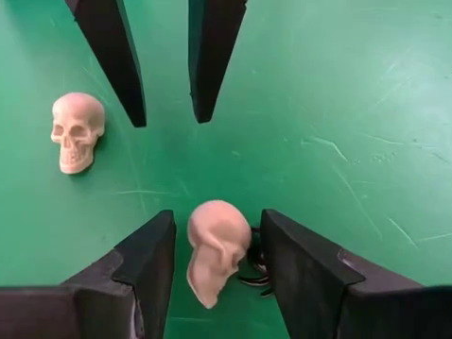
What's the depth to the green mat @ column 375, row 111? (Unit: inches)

5.1

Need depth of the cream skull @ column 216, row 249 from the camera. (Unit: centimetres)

10.3

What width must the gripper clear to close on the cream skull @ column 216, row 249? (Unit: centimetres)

1.9

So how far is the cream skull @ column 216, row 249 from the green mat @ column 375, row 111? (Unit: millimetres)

91

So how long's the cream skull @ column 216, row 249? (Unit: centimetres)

3.2

